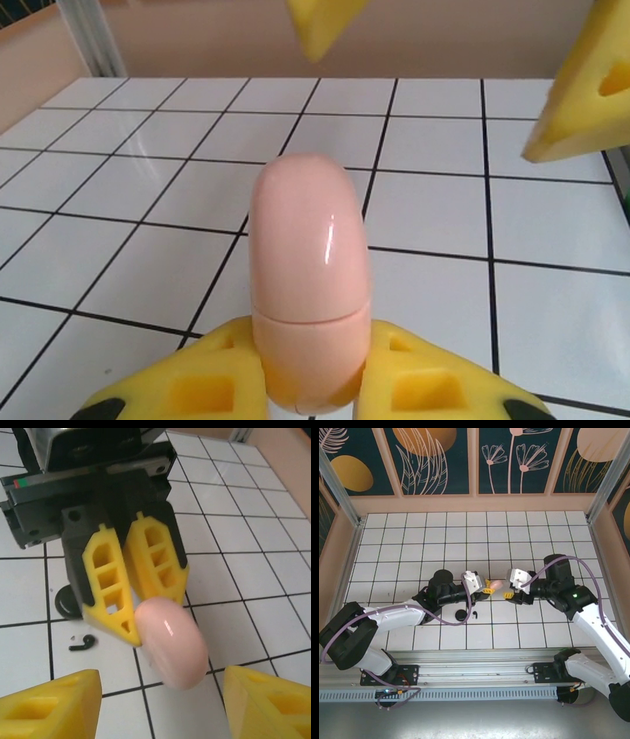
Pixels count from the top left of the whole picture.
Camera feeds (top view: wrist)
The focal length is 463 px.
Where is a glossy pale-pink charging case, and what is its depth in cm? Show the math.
Location: (306, 249)
Edges: (304, 153), (315, 412)
Span in the image = √((315 - 304)² + (412 - 153)²) = 259 px
Real span ≈ 4.3 cm
Distance = focal length · real span / span in the image = 463 · 4.3 / 259 = 7.7 cm
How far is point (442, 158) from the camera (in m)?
0.438
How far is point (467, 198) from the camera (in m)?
0.391
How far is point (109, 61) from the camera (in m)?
0.755
